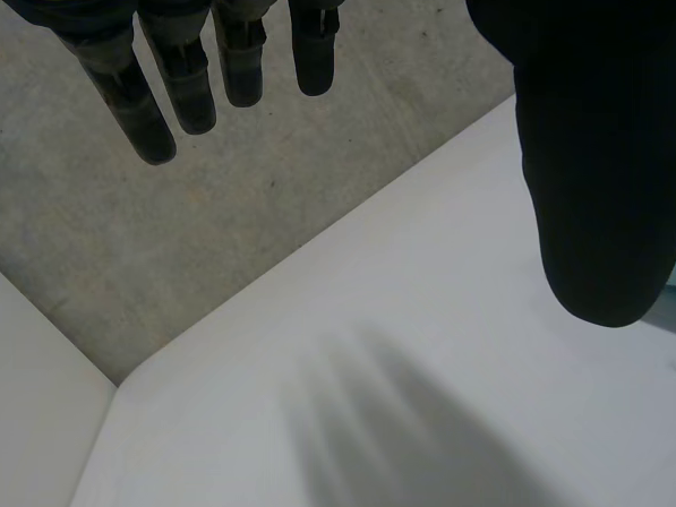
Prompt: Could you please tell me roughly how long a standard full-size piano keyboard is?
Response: About 1.2 metres.

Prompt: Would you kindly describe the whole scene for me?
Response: A dark robot hand reaches in from the top of the view, with four fingers on the left and a thumb on the right. Behind it are a mottled grey, concrete-like surface and a smooth white surface, with another pale panel at the left. A soft, finger-shaped shadow falls across the white surface.

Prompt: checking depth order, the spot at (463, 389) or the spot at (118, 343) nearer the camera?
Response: the spot at (463, 389)

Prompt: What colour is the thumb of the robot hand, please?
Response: The thumb is black.

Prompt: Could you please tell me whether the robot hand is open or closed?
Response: The hand is open, with its fingers and thumb held apart.

